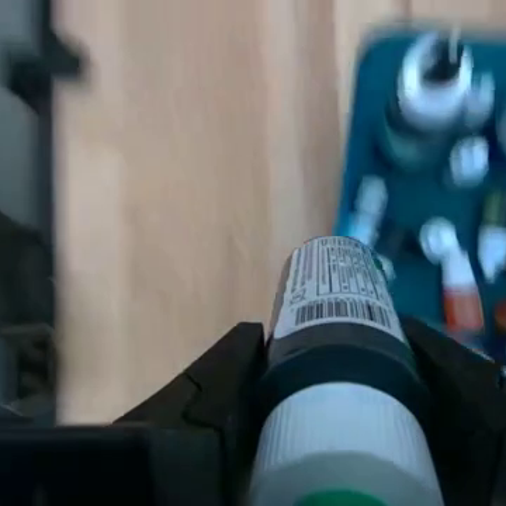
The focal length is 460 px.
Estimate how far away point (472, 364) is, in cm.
7.7
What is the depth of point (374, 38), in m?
0.288
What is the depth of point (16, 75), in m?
0.317
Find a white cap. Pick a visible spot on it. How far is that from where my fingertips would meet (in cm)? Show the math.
Where the fingertips would meet: at (327, 333), depth ≈ 10.9 cm
White cap: at (342, 436), depth ≈ 6.3 cm
Forward = object depth - fingertip depth = 6.3 - 10.9 = -4.6 cm
Right of the fingertips ≈ -0.2 cm
Down from the fingertips ≈ 0.7 cm
Straight-line distance = sqrt(forward^2 + right^2 + down^2) = sqrt((-4.6)^2 + (-0.2)^2 + 0.7^2) = 4.7 cm
